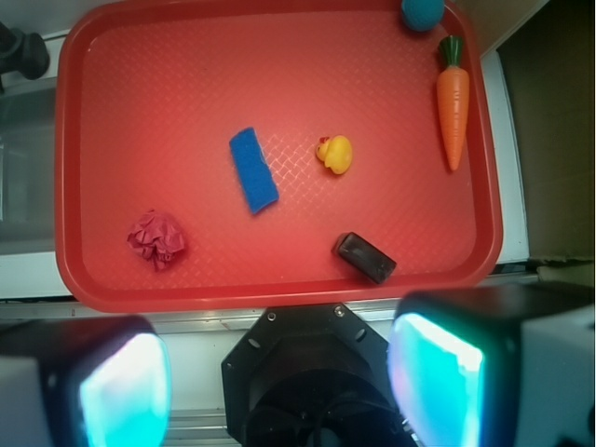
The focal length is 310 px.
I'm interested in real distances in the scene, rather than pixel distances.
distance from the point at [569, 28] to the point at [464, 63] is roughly 9.2 centimetres
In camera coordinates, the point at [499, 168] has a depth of 29.3 centimetres.
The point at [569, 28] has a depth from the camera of 20.9 centimetres.
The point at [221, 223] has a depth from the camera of 28.7 centimetres.
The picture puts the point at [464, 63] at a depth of 28.1 centimetres.
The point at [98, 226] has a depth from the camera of 28.4 centimetres.
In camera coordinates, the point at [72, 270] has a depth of 26.9 centimetres.
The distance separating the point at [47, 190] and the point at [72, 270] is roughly 8.7 centimetres.
